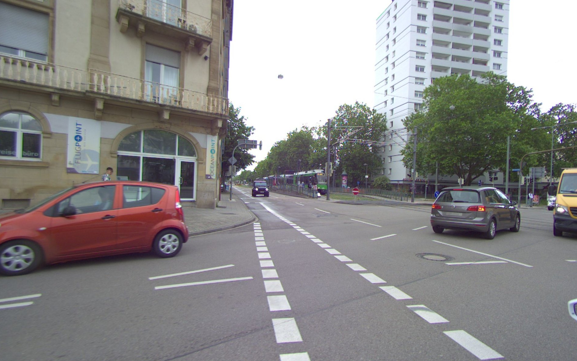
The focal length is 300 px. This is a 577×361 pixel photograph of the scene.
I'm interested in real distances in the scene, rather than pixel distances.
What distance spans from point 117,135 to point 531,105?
56.0 meters

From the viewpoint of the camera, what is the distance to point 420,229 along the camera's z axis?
32.8ft

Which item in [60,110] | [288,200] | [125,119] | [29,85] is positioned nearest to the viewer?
[29,85]

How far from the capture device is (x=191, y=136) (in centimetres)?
1527

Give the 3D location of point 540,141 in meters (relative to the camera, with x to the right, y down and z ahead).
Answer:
(44.14, -6.62, 52.00)

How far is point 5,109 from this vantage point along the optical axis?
37.4 feet

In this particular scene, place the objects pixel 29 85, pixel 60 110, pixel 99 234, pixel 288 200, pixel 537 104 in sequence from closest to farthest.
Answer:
pixel 99 234 < pixel 29 85 < pixel 60 110 < pixel 288 200 < pixel 537 104

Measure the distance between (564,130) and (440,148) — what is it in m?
29.8

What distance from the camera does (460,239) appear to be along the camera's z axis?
8151 mm

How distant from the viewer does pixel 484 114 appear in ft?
147

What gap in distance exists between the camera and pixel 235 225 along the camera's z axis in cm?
1057

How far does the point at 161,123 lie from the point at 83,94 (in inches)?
125

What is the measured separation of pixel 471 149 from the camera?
47.7m

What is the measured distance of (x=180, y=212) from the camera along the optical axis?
651 cm

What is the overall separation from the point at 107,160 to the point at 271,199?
1492cm

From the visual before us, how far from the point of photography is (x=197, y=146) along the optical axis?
1549 cm

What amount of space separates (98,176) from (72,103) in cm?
317

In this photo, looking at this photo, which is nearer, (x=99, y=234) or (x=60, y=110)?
(x=99, y=234)

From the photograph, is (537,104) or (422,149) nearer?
(537,104)

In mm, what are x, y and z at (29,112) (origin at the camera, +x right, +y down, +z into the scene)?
(-10065, -2529, 11804)

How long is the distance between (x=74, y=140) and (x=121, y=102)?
7.89 ft

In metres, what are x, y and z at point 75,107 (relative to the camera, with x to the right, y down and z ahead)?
(-8.76, -2.88, 12.47)

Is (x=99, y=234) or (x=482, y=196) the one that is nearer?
(x=99, y=234)
